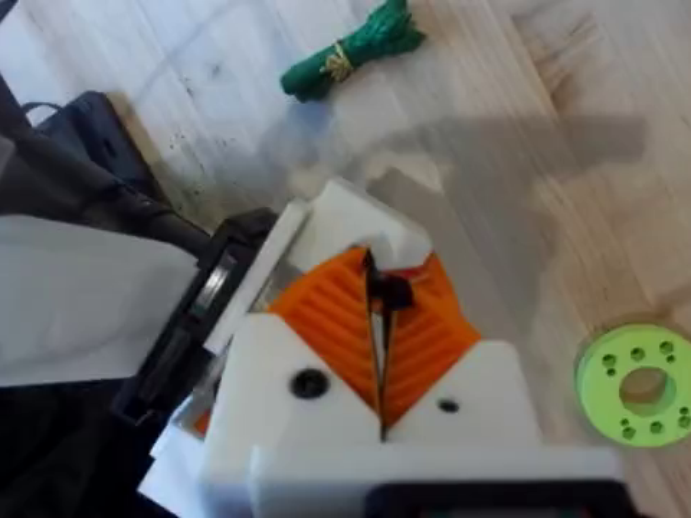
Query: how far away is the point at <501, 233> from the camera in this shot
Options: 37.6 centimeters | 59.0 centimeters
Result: 37.6 centimeters
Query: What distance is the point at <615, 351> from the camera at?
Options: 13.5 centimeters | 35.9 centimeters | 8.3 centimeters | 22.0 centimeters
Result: 35.9 centimeters
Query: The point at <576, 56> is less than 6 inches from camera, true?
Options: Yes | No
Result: No
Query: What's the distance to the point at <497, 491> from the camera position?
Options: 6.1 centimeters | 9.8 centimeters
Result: 9.8 centimeters
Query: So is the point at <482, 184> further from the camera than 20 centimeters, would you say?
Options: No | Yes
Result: Yes
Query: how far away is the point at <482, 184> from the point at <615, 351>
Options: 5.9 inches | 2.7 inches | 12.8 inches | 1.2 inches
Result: 5.9 inches
